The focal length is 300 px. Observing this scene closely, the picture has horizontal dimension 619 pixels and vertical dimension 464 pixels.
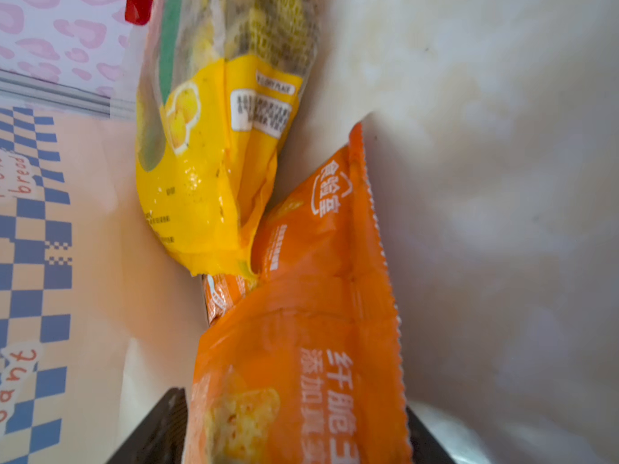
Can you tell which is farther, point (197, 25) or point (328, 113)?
point (328, 113)

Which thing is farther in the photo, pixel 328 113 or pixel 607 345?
pixel 328 113

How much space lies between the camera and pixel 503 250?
3.56 inches

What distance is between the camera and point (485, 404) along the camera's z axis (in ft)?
0.304

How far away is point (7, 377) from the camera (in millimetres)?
112

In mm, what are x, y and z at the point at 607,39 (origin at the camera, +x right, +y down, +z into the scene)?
(66, -41, 76)

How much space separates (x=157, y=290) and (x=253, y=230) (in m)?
0.095

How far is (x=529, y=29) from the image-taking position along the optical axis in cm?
8.7

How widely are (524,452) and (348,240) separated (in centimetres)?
6.9

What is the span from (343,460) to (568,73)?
100 millimetres

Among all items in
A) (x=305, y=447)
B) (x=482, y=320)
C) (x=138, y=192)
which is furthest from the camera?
(x=138, y=192)

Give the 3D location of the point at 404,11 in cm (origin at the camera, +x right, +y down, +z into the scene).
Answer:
(3.3, -7.4, 11.2)

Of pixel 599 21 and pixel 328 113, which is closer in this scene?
pixel 599 21

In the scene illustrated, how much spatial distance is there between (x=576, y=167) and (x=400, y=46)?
0.218ft

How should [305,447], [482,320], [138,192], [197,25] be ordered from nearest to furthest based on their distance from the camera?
1. [305,447]
2. [482,320]
3. [197,25]
4. [138,192]

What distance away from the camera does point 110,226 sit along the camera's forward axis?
16.3 centimetres

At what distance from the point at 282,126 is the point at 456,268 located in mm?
81

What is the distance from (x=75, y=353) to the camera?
0.430 ft

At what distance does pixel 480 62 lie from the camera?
0.095 meters

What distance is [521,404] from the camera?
8.7 centimetres

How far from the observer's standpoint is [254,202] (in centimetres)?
12.0

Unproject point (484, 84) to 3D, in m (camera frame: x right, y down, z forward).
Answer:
(0.050, -0.040, 0.094)
